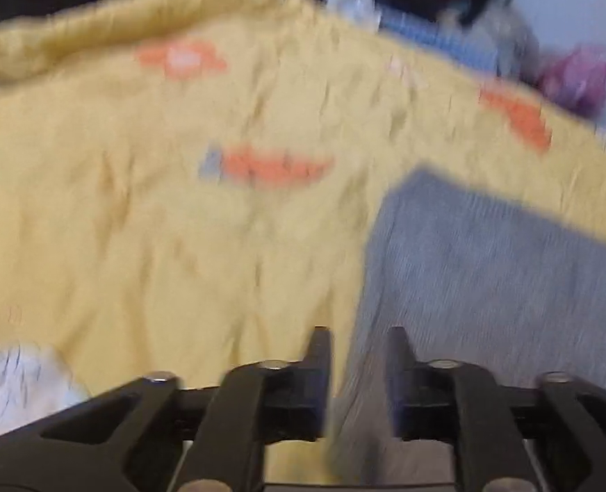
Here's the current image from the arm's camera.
Find the depth of the spot at (x=301, y=253). approx. 28.1 centimetres
Find the depth of the spot at (x=276, y=79). approx. 47.5 centimetres
Find the depth of the spot at (x=560, y=274). approx. 32.5 centimetres
Find the depth of the spot at (x=455, y=83). approx. 62.6 centimetres
Find the depth of the spot at (x=5, y=92). approx. 34.7 centimetres
Find the depth of the spot at (x=597, y=273). approx. 34.0 centimetres
Say whether the spot at (x=506, y=475) is located less than 10 centimetres from the camera that shot this. True or false? true
Now find how far the spot at (x=276, y=79) is from the spot at (x=560, y=274). approx. 30.7 centimetres
